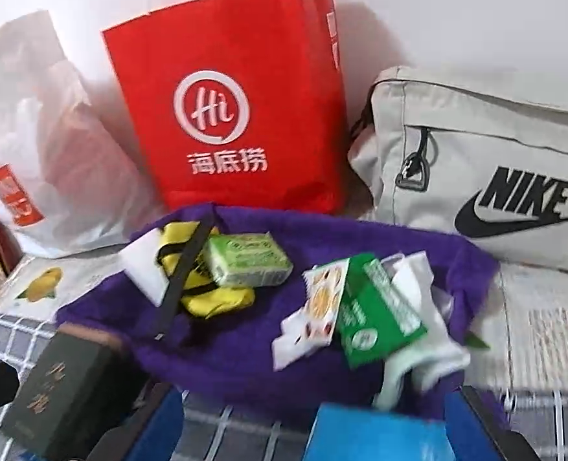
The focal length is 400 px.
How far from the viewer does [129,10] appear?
18.26 inches

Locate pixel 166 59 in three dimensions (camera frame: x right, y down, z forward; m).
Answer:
(-0.124, -0.181, 0.379)

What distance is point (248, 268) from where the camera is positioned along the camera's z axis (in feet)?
1.168

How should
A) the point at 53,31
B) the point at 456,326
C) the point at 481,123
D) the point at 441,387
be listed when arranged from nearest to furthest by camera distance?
the point at 441,387
the point at 456,326
the point at 481,123
the point at 53,31

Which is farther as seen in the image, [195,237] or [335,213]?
[335,213]

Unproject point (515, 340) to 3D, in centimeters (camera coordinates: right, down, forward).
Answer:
(20.0, 9.1, 29.3)

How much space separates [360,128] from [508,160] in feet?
0.626

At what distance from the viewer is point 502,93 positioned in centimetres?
32.5

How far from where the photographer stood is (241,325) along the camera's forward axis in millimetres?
357

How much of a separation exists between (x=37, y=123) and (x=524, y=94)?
0.508 metres

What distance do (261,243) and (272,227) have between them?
0.197ft

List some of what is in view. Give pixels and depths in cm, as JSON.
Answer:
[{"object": "fruit-print packet", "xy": [323, 304], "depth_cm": 30.5}, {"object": "green tissue pack", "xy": [247, 258], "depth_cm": 35.9}, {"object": "green packet", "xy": [375, 320], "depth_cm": 26.8}, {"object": "dark green box", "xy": [59, 401], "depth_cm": 25.1}, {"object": "purple towel", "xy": [241, 355], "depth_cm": 32.8}]

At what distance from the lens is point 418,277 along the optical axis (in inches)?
11.76

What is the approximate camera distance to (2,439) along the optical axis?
28.5 centimetres

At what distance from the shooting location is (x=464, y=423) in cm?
9.1

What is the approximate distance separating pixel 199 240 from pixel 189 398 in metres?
0.143

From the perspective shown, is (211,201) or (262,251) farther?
(211,201)

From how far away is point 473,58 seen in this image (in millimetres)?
423
